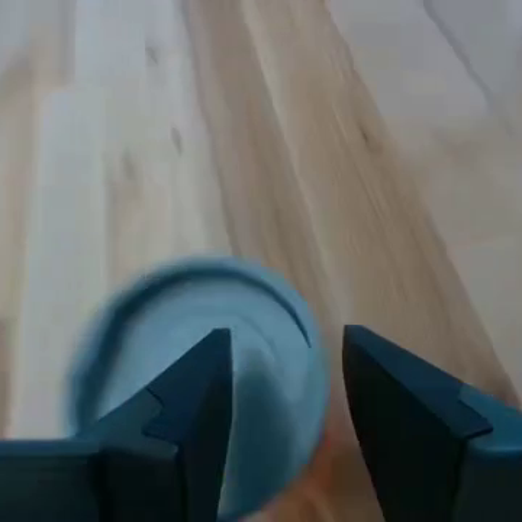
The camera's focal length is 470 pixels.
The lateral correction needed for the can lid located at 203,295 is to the left.
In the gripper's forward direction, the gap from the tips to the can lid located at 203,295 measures 1.7 centimetres.
